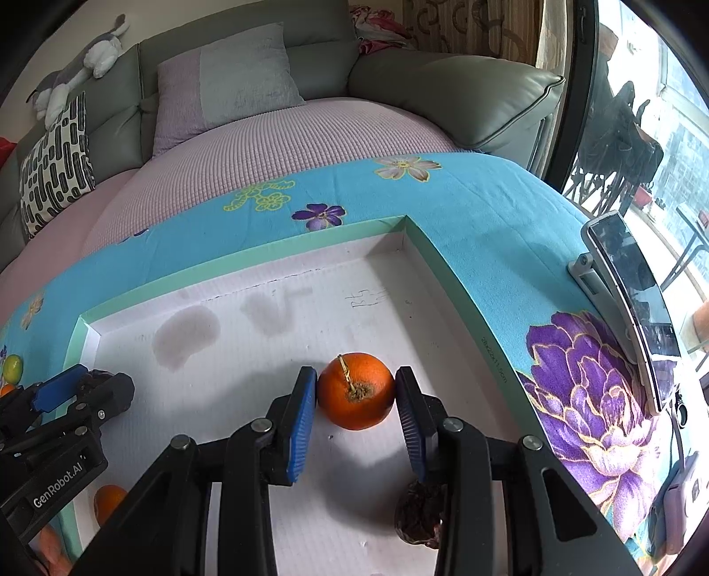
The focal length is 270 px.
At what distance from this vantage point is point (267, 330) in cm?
16.6

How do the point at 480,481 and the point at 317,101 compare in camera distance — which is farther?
the point at 317,101

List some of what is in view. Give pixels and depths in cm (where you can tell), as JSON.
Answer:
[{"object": "stand", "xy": [600, 291]}, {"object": "orange", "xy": [356, 392], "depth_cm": 10.8}]

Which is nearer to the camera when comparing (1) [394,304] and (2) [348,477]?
(2) [348,477]

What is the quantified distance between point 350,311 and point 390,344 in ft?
0.111

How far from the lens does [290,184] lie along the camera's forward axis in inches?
10.97

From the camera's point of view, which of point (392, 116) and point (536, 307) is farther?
point (392, 116)

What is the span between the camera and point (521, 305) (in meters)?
0.164

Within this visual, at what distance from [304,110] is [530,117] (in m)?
0.464

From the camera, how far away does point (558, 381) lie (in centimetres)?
12.8

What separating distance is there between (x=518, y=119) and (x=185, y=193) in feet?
1.849

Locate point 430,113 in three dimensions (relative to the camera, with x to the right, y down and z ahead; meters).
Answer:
(0.150, -0.369, 0.414)

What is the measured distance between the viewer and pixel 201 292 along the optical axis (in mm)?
179

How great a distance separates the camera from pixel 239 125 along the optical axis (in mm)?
461

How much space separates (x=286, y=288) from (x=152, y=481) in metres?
0.152

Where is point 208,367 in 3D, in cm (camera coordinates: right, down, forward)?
(-9.2, 3.9, 15.1)

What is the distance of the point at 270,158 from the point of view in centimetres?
34.0

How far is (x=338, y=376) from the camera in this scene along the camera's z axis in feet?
0.368
